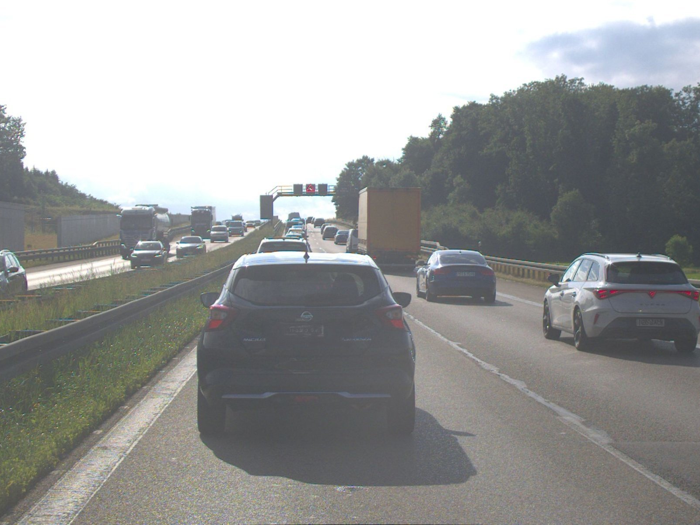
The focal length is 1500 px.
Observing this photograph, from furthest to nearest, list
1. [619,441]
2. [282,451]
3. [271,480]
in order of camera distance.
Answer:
[619,441] > [282,451] > [271,480]

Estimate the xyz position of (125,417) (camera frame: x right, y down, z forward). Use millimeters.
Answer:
(-2000, 1368, 13376)

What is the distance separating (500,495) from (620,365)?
35.2 feet

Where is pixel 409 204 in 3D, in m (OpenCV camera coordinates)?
(2.79, -2.72, 70.73)

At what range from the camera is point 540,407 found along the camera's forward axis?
14.4 meters

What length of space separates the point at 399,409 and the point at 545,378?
6312mm

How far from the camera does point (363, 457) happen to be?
36.2 ft

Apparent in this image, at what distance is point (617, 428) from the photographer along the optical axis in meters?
12.7

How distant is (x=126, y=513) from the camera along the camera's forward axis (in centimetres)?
871

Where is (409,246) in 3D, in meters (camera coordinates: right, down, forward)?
(2.81, -0.76, 70.57)

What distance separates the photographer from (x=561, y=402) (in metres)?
14.9

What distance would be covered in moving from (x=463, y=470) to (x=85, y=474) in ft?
8.49

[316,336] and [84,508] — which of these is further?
[316,336]

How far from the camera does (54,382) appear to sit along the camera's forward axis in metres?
13.2

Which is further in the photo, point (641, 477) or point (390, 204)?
point (390, 204)

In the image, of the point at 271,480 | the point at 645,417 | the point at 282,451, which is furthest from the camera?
the point at 645,417

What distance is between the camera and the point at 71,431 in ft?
37.8

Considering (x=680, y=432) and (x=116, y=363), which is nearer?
(x=680, y=432)

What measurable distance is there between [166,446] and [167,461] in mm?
808

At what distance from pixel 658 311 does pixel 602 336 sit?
993mm

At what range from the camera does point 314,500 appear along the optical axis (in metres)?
9.09

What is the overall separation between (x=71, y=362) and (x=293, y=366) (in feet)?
12.9

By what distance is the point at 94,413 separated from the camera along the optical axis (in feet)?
40.4
